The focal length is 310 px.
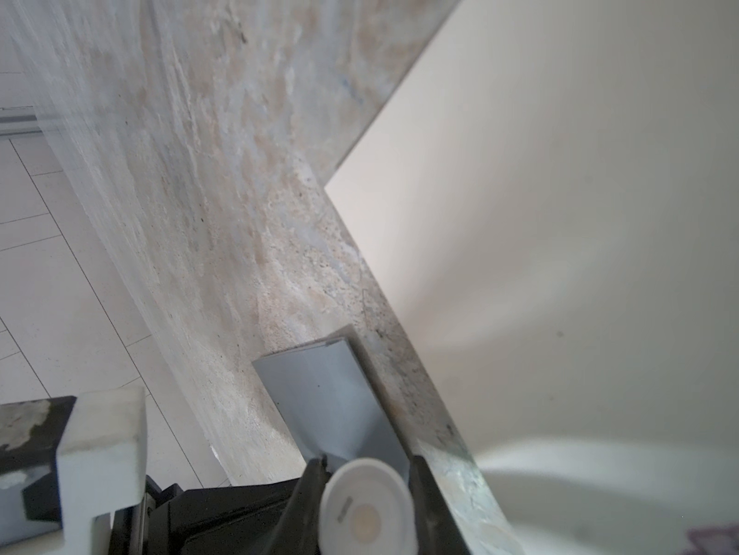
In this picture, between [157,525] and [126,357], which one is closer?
[157,525]

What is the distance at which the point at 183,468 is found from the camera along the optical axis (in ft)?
1.964

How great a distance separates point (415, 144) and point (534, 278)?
0.109ft

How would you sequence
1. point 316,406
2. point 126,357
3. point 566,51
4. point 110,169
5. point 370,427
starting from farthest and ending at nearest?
1. point 126,357
2. point 110,169
3. point 316,406
4. point 370,427
5. point 566,51

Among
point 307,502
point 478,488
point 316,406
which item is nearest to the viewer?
point 307,502

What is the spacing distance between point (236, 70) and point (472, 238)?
87mm

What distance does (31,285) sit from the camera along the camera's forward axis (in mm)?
502

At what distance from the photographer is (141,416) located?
0.338 feet

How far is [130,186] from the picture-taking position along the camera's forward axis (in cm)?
23.9

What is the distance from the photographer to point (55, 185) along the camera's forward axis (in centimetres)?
53.9

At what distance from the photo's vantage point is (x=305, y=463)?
199mm

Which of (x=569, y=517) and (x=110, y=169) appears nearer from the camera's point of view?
(x=569, y=517)

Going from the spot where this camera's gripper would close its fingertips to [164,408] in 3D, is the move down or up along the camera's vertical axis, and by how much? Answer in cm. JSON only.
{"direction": "down", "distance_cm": 18.9}

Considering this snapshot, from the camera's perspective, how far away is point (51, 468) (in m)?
0.082

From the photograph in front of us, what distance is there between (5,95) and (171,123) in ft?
1.947

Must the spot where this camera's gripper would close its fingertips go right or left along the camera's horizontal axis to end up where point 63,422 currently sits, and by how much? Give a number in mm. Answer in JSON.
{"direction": "left", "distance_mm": 93}

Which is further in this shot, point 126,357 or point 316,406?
point 126,357

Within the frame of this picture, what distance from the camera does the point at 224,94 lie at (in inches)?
4.22

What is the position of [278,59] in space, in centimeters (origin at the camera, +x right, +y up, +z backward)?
(-2.4, 5.3, -8.4)

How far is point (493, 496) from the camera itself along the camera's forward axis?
0.087 m

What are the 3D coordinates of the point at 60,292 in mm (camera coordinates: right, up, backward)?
(-542, -24, -523)

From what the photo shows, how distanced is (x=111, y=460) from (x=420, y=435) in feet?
0.320

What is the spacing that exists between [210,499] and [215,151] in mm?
150

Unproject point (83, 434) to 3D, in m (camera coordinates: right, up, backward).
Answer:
(-0.089, -0.045, -0.090)

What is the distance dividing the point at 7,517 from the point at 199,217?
4.96 inches

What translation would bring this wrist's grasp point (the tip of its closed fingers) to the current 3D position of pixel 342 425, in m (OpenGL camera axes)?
(-0.008, -0.005, -0.044)

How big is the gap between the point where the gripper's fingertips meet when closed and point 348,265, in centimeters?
6.0
